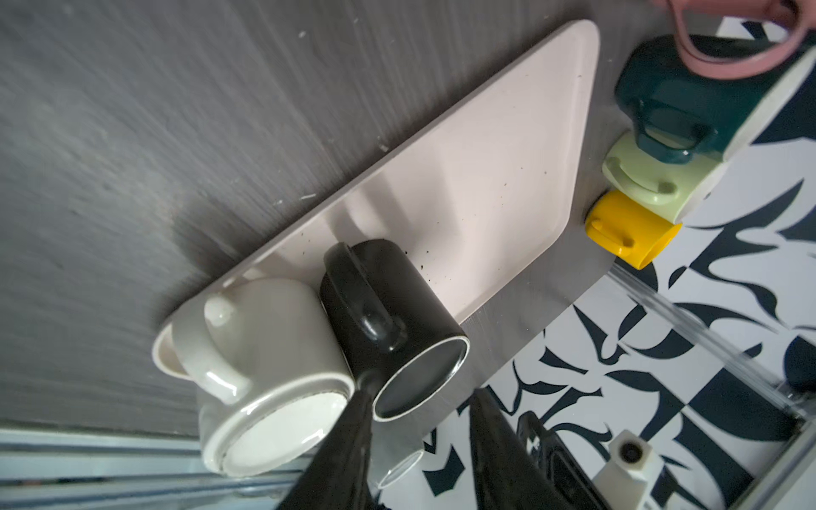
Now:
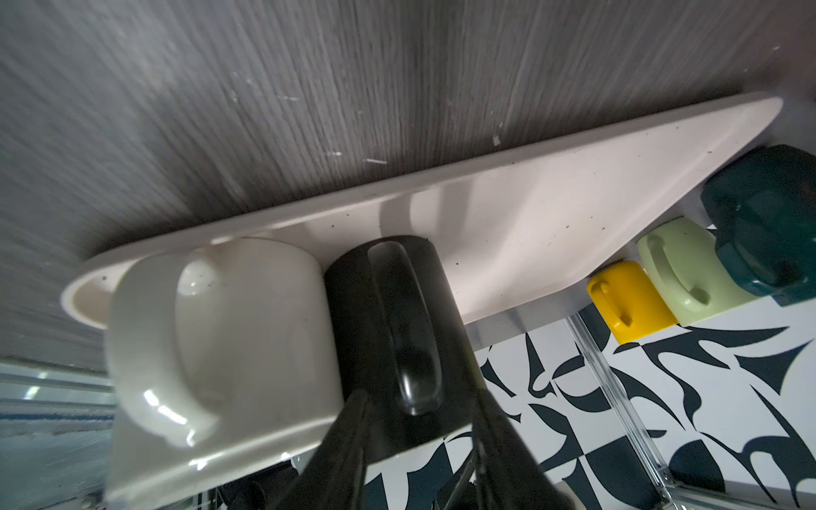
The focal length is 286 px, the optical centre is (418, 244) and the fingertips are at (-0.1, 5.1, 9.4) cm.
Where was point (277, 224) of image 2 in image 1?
[257, 259]
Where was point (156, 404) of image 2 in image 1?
[214, 377]
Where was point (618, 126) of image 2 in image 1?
[470, 94]
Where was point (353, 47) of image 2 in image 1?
[255, 138]
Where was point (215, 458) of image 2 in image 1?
[257, 404]
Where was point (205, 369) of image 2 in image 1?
[239, 359]
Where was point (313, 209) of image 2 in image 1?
[276, 241]
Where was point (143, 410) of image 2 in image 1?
[207, 382]
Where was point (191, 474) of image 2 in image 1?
[244, 419]
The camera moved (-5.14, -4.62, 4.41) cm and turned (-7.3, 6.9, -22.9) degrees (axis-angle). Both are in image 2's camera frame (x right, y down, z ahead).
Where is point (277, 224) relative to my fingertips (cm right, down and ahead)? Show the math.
Same point in image 1: (257, 259)
Lens distortion: small
Corrected for the turn = (257, 259) rotated by (7.3, -6.9, 22.9) degrees = (221, 146)
Parallax in y = 146 - 224 = -78 px
Pixels from centre = 146 - 244 = -98 px
Depth = (focal length * move down - pixels from centre * move ahead) / parallax = (286 * (-4.62) - (-98) * 4.41) / (-78) = (-1321.32 - (-432.18)) / (-78) = -889.14 / (-78) = 11.4 cm
Right of the camera = (x - centre x) * depth / focal length = (277 - 418) * 11.4 / 286 = -5.6 cm
Down from the camera = (y - centre y) * depth / focal length = (224 - 244) * 11.4 / 286 = -0.8 cm
Offset = (right, down, depth) - fingertips = (-5.6, -0.8, 11.4) - (-0.1, 5.1, 9.4) = (-5.5, -5.9, 2.0) cm
Between the fingers? no
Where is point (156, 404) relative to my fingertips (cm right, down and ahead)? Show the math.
Same point in image 1: (214, 377)
Lens distortion: small
Corrected for the turn = (214, 377) rotated by (7.3, -6.9, 22.9) degrees = (133, 246)
Parallax in y = 246 - 404 = -158 px
Pixels from centre = 246 - 244 = 2 px
Depth = (focal length * move down - pixels from centre * move ahead) / parallax = (286 * (-4.62) - 2 * 4.41) / (-158) = (-1321.32 - 8.82) / (-158) = -1330.14 / (-158) = 8.4 cm
Right of the camera ~ -7.8 cm
Down from the camera ~ 4.4 cm
Offset = (right, down, depth) - fingertips = (-7.8, 4.4, 8.4) - (-0.1, 5.1, 9.4) = (-7.7, -0.7, -1.0) cm
Between the fingers? no
